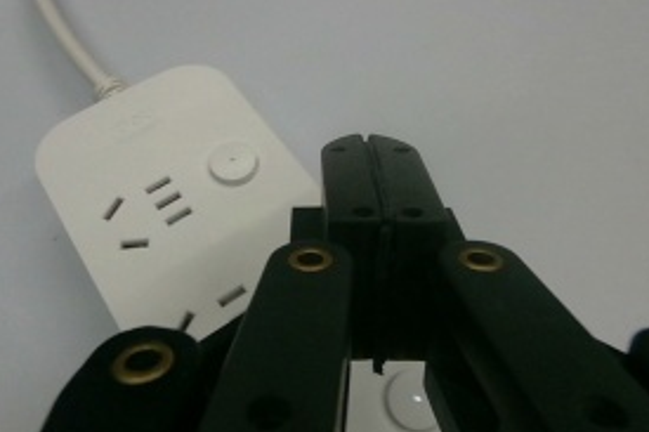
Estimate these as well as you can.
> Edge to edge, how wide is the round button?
1.5 cm
